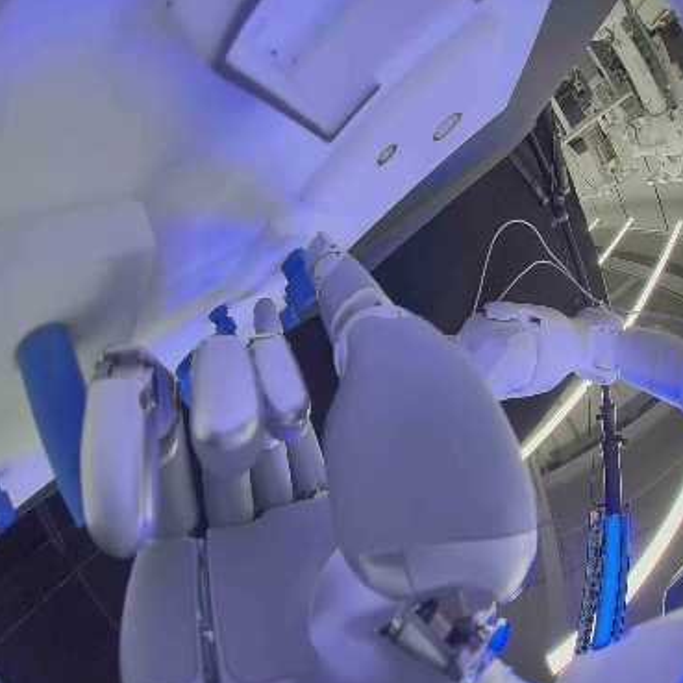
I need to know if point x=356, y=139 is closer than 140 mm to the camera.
yes

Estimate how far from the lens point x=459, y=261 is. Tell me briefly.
About 609 mm.

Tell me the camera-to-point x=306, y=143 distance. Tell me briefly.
Approximately 87 mm.

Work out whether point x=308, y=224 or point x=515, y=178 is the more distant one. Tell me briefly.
Point x=515, y=178 is more distant.

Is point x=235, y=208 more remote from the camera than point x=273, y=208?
no

